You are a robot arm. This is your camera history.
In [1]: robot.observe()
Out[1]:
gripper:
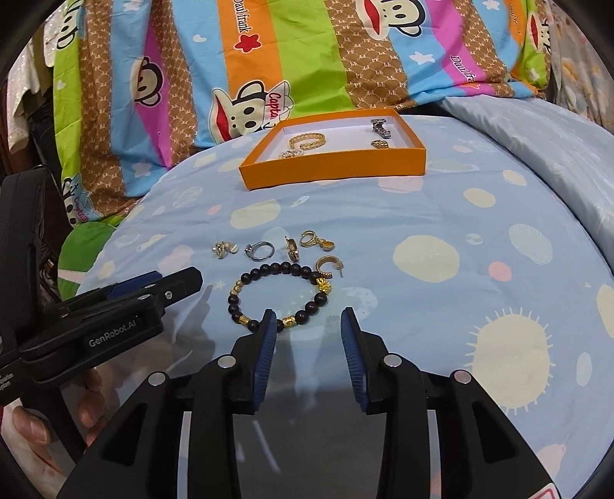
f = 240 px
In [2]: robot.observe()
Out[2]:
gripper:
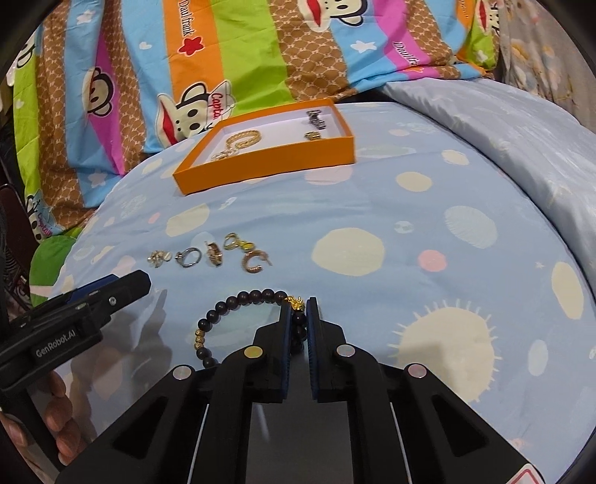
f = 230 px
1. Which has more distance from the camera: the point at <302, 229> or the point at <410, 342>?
the point at <302, 229>
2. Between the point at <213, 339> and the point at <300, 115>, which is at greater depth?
the point at <300, 115>
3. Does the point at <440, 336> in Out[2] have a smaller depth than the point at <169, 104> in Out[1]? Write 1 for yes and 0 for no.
1
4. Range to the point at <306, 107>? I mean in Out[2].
35.1 centimeters
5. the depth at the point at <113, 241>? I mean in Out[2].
23.2 centimeters
